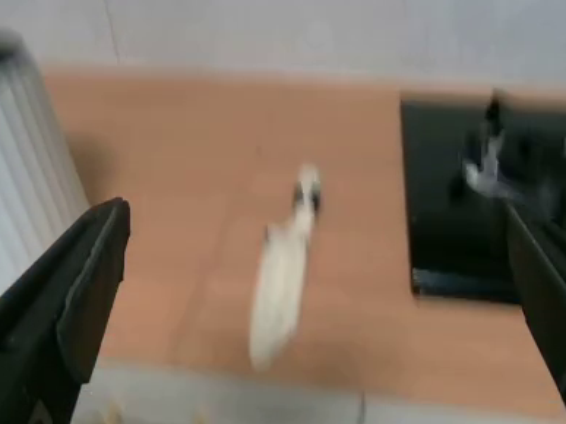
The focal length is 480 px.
Query: Distance of point column 242, row 141 from the lens, in inches?
Result: 25.1
Query: Distance of point column 512, row 386 from the lens, in inches?
Result: 14.3
Query: Distance of point column 332, row 44 from the lens, in inches?
Result: 32.3
Query: Distance of the white knife at column 283, row 288 from the lens, in inches?
Result: 16.5
Query: Distance of point column 199, row 306 from the lens, in inches?
Result: 16.5
